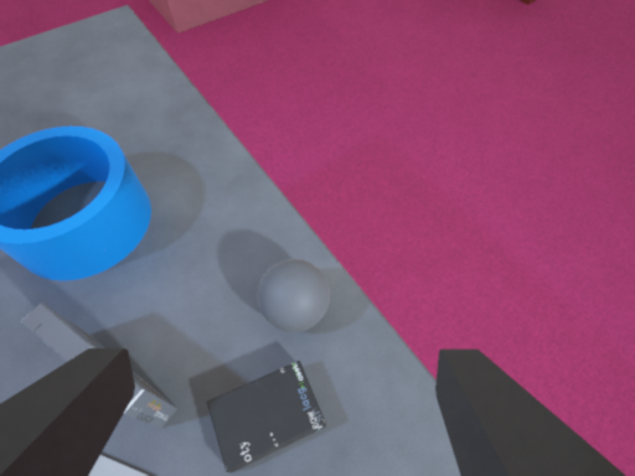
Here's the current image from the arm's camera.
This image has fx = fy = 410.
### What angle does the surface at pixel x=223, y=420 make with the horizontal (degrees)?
0

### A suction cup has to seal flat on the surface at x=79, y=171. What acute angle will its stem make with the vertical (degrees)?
90

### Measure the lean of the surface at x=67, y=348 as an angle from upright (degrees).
89

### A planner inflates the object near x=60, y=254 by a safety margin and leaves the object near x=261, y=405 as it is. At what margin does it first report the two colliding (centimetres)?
12

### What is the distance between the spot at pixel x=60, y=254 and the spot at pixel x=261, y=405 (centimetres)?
15

